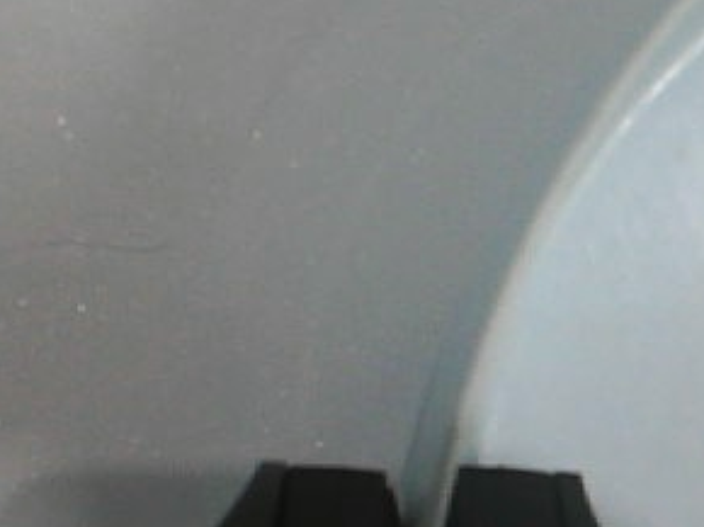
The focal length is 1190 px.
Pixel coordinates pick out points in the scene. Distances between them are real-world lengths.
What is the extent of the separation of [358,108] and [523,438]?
0.155ft

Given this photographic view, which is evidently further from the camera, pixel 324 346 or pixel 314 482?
pixel 324 346

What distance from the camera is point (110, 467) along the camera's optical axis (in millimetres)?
153

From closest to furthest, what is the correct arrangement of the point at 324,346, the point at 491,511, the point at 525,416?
1. the point at 491,511
2. the point at 525,416
3. the point at 324,346

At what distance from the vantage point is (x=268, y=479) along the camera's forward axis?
10.9cm

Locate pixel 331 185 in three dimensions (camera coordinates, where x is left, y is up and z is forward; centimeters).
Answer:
(0.3, 1.0, 15.4)

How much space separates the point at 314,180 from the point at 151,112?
2.2 cm

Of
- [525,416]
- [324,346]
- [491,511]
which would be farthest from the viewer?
[324,346]

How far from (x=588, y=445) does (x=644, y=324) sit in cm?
1.6

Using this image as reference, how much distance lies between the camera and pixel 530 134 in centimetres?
16.2

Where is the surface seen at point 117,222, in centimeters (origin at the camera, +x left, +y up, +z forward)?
(2.9, 0.5, 14.8)

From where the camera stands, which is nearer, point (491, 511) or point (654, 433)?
point (491, 511)

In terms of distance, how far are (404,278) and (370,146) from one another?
0.018 m

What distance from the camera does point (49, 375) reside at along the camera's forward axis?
0.149m

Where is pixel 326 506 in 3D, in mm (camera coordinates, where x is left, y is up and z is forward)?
(2, -21, 105)

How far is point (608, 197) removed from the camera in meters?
0.136

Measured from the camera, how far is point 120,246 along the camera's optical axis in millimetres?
149

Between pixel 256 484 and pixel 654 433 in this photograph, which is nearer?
pixel 256 484

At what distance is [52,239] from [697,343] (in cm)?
8.0

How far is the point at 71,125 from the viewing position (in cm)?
14.5

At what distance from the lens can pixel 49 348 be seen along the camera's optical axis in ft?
0.486

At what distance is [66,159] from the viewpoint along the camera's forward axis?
145mm
